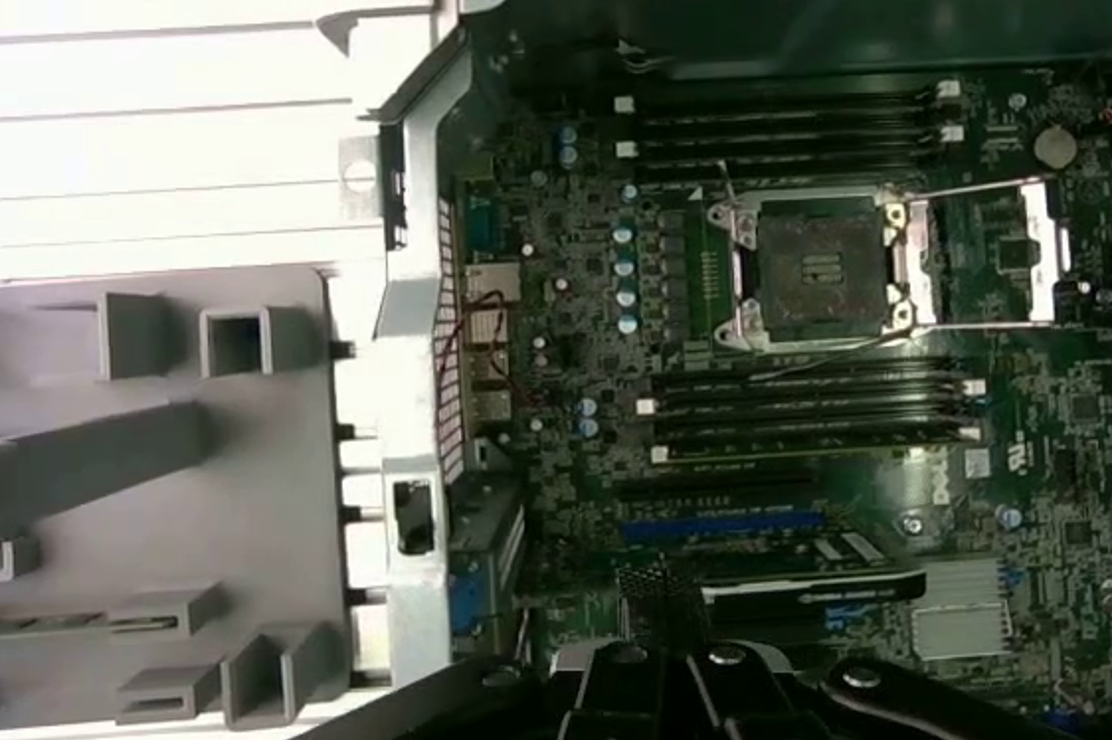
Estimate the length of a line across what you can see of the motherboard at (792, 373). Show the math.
Actual size ≈ 26.8 cm
Opposite edges: (780, 88), (806, 667)
Size in pixels = √((806 − 780)² + (667 − 88)²) = 580 px
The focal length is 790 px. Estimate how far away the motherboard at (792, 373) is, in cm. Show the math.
Depth = focal length × actual size ÷ size in pixels = 790 × 26.8 ÷ 580 = 36.5 cm
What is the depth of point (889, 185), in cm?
36.2
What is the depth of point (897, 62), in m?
0.359
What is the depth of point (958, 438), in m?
0.352
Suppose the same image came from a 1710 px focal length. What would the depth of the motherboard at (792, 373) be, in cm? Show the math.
Depth = focal length × actual size ÷ size in pixels = 1710 × 26.8 ÷ 580 = 79.0 cm
